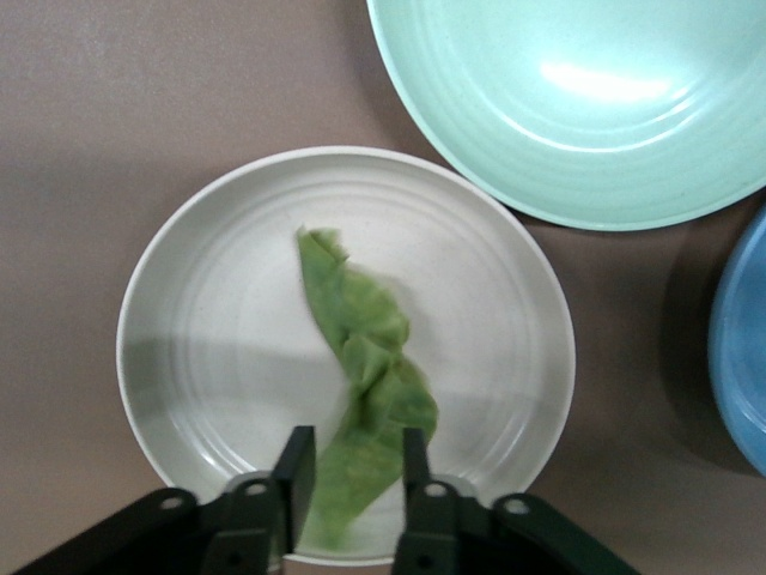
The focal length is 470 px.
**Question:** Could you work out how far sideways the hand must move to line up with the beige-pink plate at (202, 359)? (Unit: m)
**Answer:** 0.075 meters left.

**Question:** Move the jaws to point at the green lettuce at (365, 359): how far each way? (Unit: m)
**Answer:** 0.001 meters right, then 0.028 meters up.

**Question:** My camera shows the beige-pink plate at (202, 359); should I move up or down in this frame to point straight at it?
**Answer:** Up.

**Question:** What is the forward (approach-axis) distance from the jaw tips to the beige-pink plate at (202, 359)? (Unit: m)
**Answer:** 0.053 meters.

